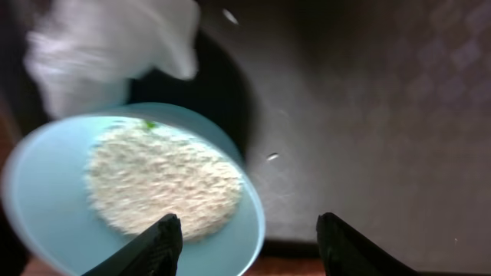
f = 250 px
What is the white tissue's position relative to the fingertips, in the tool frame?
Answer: Left: 52 mm, then up: 65 mm, then forward: 27 mm
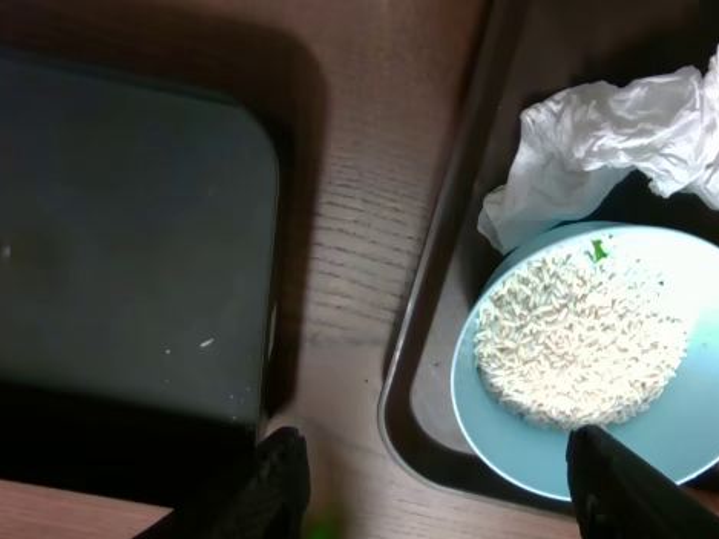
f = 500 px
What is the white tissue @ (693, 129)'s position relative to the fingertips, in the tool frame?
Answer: Right: 85 mm, then up: 45 mm, then forward: 94 mm
